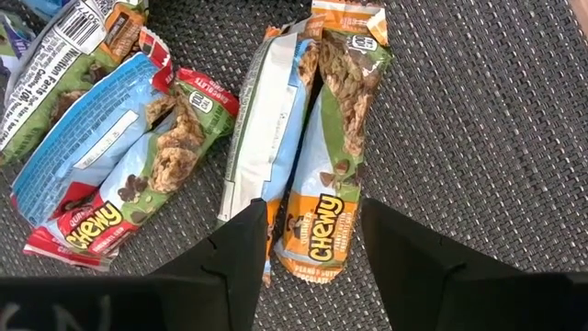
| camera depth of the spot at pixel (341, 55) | 12.9 centimetres |
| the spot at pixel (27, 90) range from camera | 14.4 centimetres |
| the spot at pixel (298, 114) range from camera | 13.6 centimetres |
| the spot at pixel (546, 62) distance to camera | 14.1 centimetres |
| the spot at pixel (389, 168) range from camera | 15.3 centimetres |
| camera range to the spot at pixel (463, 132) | 14.7 centimetres |
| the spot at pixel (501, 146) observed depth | 14.6 centimetres |
